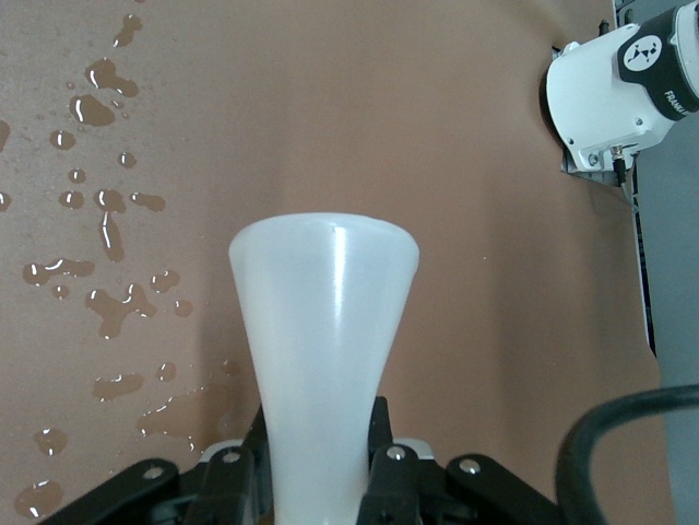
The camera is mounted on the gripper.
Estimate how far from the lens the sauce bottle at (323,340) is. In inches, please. Around 5.5 inches.
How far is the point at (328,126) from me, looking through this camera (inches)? I'd say 14.5 inches.
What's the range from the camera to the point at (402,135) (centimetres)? Somewhere near 41.7 centimetres.
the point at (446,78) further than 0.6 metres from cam No
